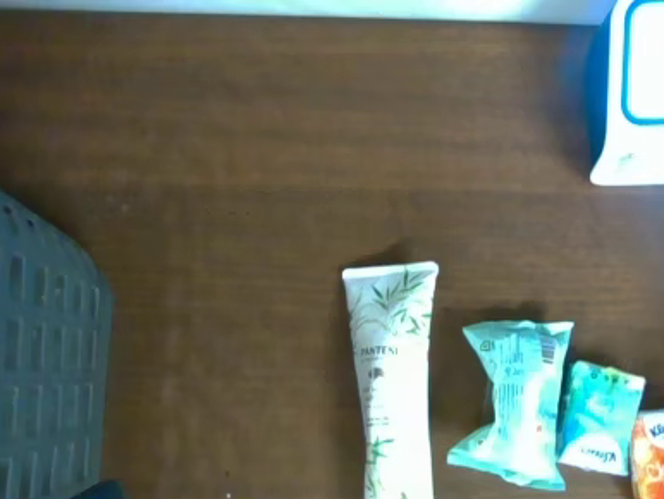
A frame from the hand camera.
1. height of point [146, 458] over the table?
0 inches.
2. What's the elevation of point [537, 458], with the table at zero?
2 inches.
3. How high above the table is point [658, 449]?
1 inch.
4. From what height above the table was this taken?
17 inches.
